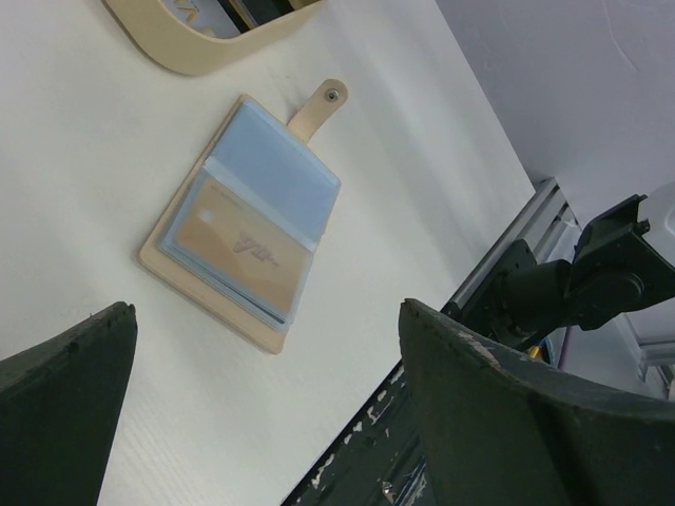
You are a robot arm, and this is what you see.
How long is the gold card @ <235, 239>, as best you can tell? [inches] 3.4 inches
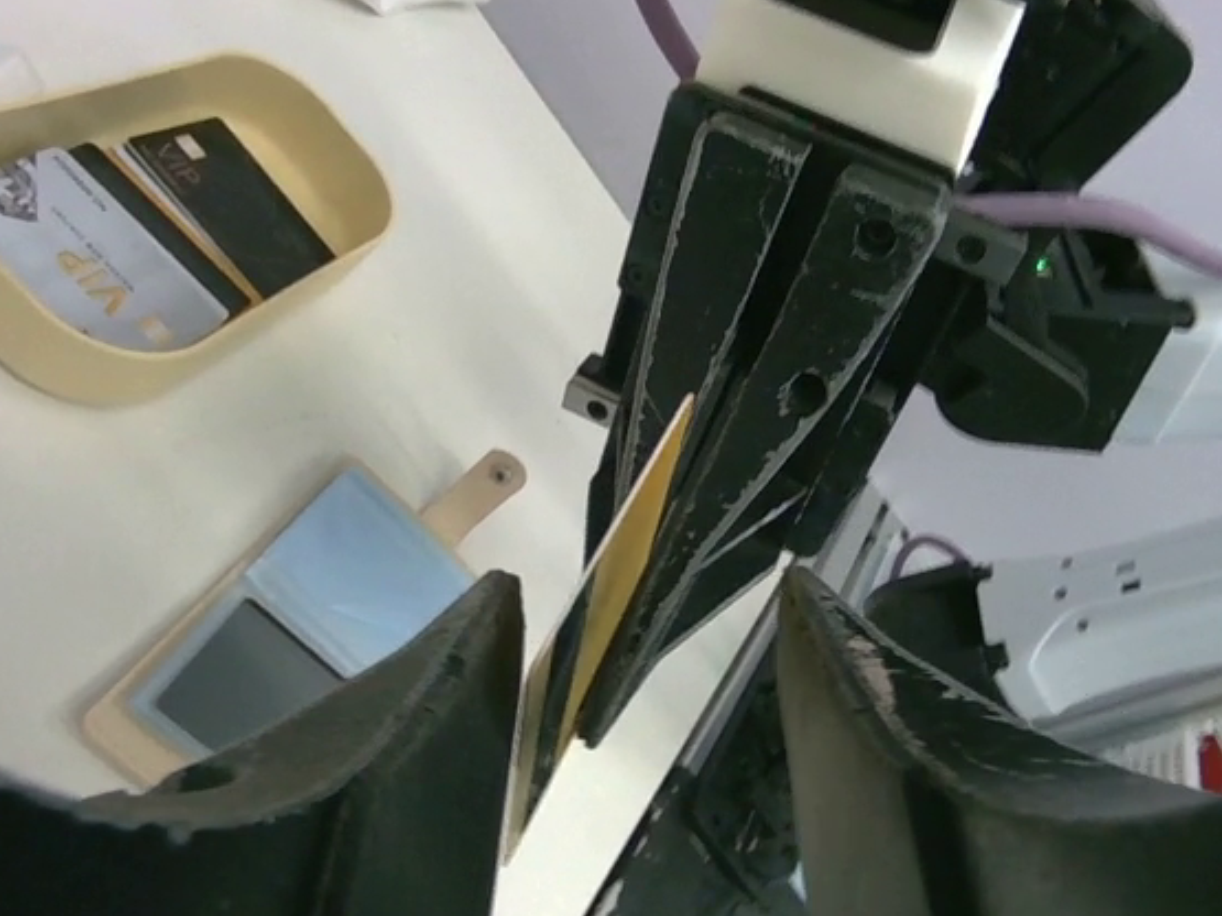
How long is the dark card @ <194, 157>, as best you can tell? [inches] 3.2 inches
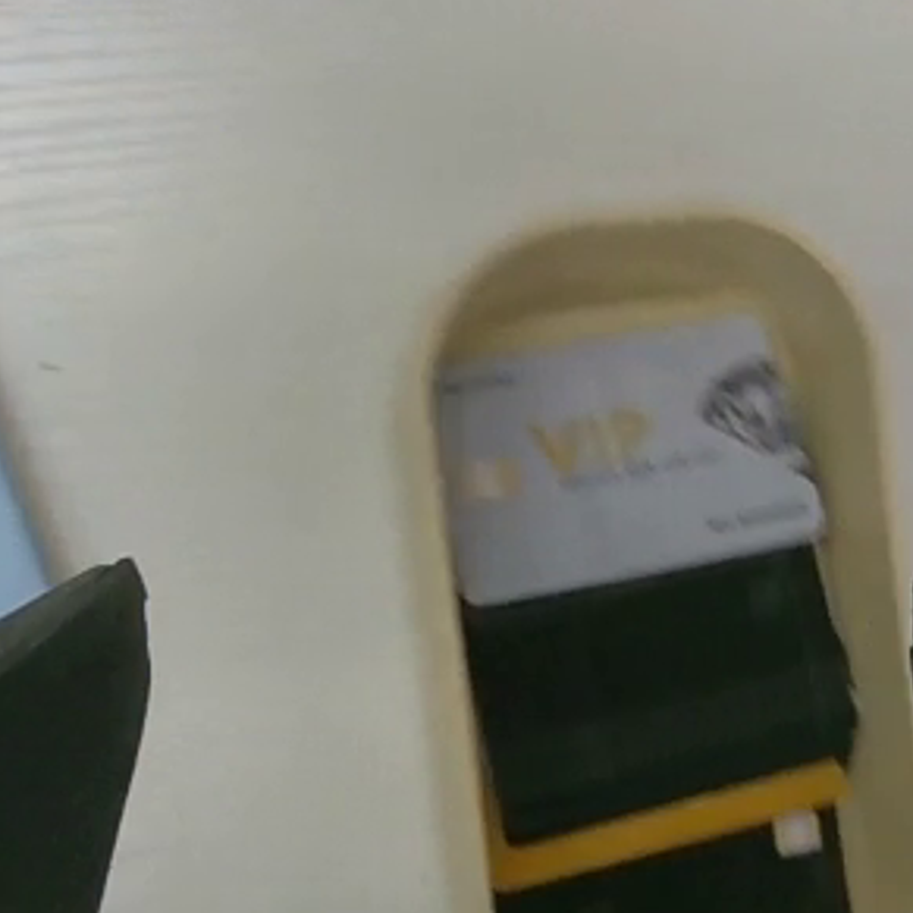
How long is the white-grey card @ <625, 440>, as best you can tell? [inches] 3.2 inches
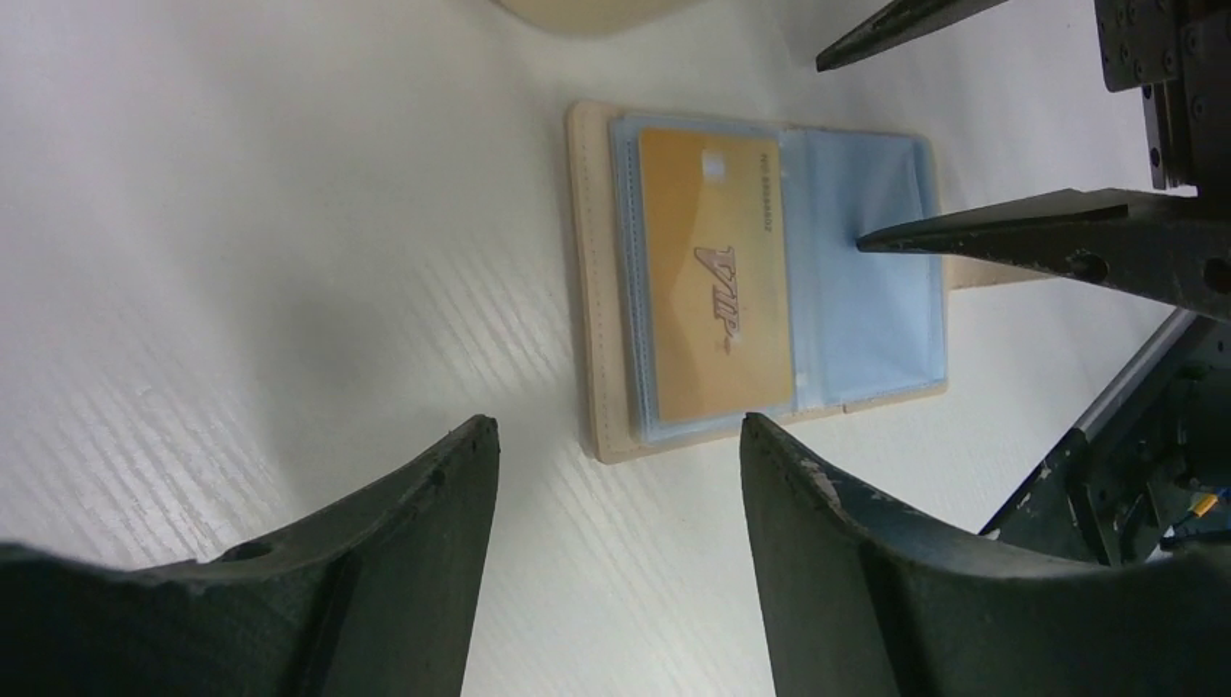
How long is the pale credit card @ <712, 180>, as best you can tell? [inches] 3.4 inches
